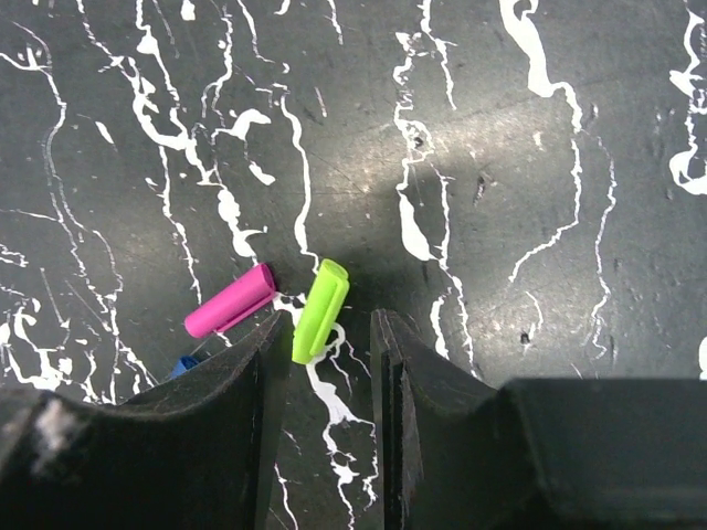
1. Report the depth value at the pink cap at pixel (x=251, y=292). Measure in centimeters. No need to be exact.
17
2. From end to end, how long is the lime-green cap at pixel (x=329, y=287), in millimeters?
42
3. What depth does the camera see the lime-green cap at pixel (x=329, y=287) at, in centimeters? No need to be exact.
16
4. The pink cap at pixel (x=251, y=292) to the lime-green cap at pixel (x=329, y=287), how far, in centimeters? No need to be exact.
3
